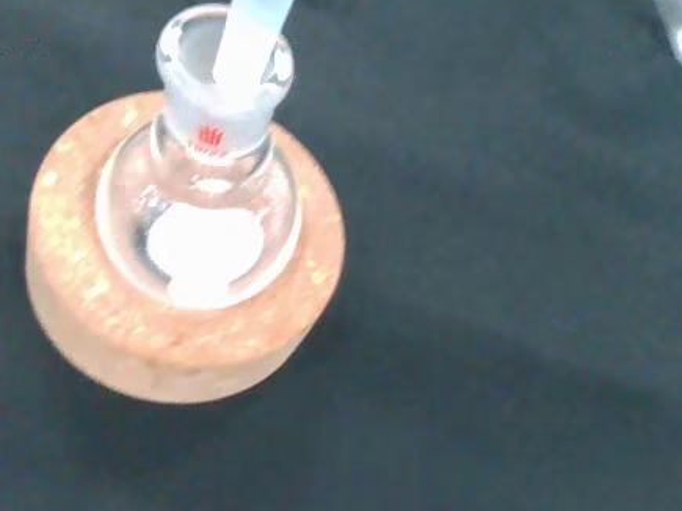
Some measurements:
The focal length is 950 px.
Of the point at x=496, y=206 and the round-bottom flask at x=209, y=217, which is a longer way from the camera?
point at x=496, y=206
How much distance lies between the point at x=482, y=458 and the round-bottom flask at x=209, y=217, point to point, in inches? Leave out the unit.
4.4
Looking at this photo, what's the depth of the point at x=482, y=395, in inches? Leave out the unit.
11.3
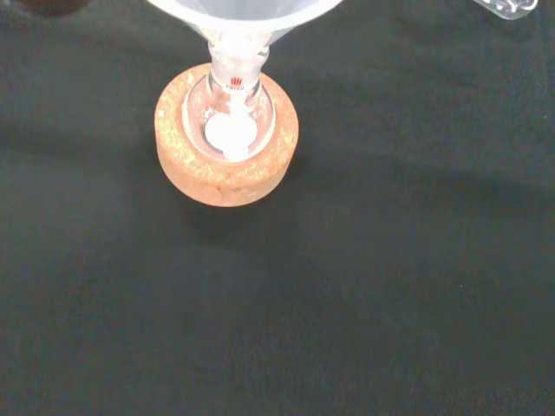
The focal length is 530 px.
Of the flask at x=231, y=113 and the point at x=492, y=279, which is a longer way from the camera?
point at x=492, y=279
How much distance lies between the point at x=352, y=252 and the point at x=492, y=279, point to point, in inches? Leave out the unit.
3.4
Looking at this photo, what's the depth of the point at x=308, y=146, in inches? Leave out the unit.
13.0
